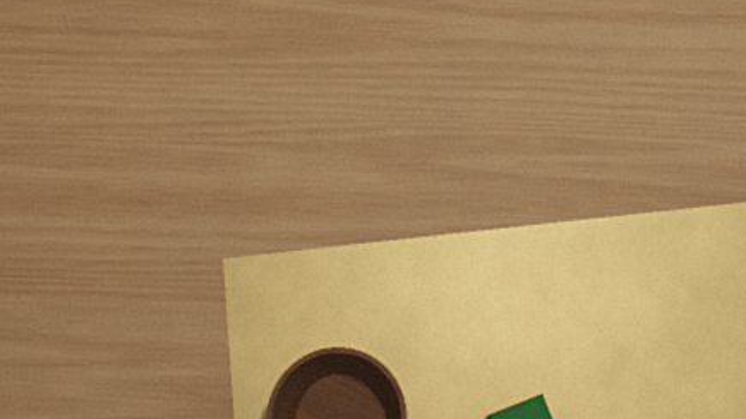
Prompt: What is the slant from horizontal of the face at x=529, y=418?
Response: about 0°

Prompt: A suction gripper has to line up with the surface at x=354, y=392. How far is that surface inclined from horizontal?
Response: about 0°

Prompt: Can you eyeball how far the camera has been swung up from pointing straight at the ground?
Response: about 12°

